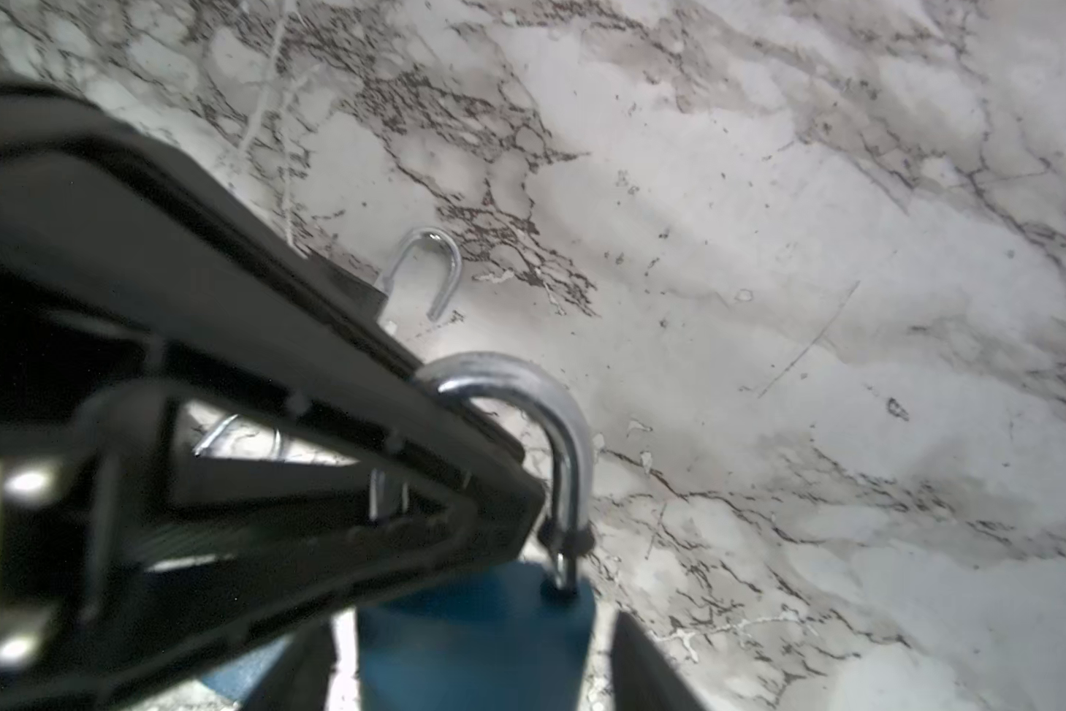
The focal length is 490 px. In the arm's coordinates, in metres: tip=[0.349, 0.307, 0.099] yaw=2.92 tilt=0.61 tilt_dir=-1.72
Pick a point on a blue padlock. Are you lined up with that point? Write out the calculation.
Blue padlock: pixel (478, 669)
Where the gripper would land if lowered vertically: (468, 641)
Offset right in the image ≈ 0.003 m
Offset up in the image ≈ 0.001 m
Image right, in the arm's axes = (cos(yaw), sin(yaw)) = (cos(2.92), sin(2.92)) = (-0.976, 0.220)
Image up, in the arm's axes = (-sin(yaw), cos(yaw)) = (-0.220, -0.976)
Move = offset right × image right + offset up × image up = 0.003 × (-0.976, 0.220) + 0.001 × (-0.220, -0.976) = (-0.003, 0.000) m
Goal = tip + move = (0.349, 0.307) + (-0.003, 0.000) = (0.346, 0.307) m
Length of the move = √((-0.003)² + 0.000²) = 0.003 m
Lined up (within 0.02 m)? 0.003 < 0.02, so yes
